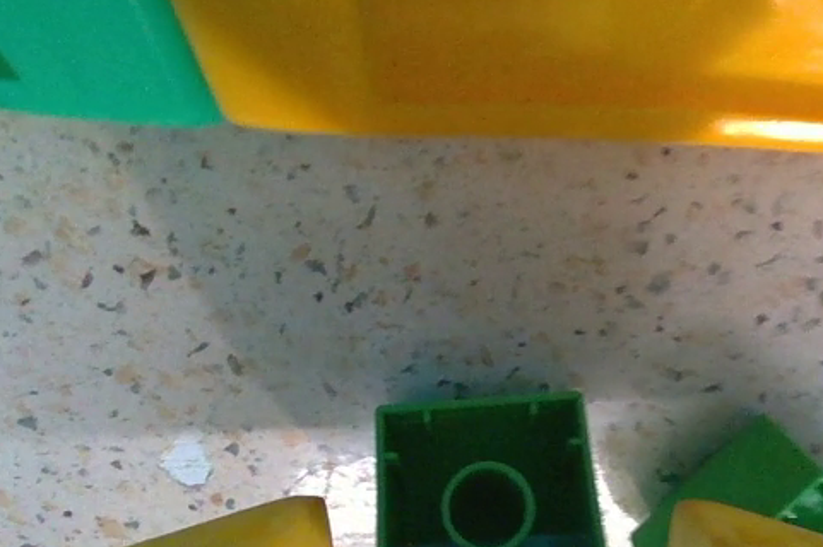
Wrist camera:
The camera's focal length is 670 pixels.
If the green square brick @ x=490, y=515 were pushed directly away from the oblong green brick @ x=755, y=489, would it move to the left or right in the image?
1) right 2) left
2
Which side of the green square brick @ x=490, y=515 would I tap, left or right as seen in the image, to move it closer to the oblong green brick @ x=755, y=489?
1) right 2) left
2
